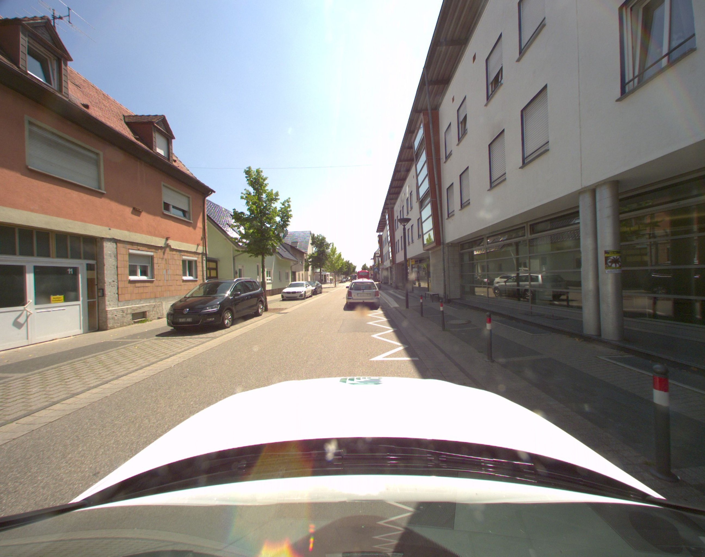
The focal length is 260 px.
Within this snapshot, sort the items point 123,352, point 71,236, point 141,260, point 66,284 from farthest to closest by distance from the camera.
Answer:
point 141,260
point 66,284
point 71,236
point 123,352

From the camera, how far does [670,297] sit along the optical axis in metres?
4.77

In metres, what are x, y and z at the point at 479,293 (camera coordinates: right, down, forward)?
(6.27, 0.82, 13.59)

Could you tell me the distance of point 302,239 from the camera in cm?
5015

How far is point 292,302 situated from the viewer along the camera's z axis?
62.3ft

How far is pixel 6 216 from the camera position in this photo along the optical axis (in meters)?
6.70

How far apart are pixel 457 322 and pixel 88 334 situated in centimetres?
1199

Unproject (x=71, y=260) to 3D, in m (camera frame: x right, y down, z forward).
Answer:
(-9.18, -0.53, 8.47)

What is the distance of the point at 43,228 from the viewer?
7533 millimetres

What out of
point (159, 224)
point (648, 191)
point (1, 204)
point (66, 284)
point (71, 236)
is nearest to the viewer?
point (648, 191)

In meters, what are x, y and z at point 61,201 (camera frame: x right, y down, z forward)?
(-8.96, -2.26, 7.99)

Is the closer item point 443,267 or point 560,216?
point 560,216

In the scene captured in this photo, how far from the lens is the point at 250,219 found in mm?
13371

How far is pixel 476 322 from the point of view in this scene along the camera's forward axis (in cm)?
795

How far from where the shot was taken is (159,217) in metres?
11.9

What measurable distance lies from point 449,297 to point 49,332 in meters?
14.9

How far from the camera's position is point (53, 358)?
5916mm

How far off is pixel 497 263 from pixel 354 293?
2676 cm

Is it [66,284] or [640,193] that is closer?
[640,193]

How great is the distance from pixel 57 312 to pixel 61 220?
9.09 feet

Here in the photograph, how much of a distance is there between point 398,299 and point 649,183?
478 inches

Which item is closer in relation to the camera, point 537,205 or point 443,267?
point 537,205

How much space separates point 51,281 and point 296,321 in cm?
876
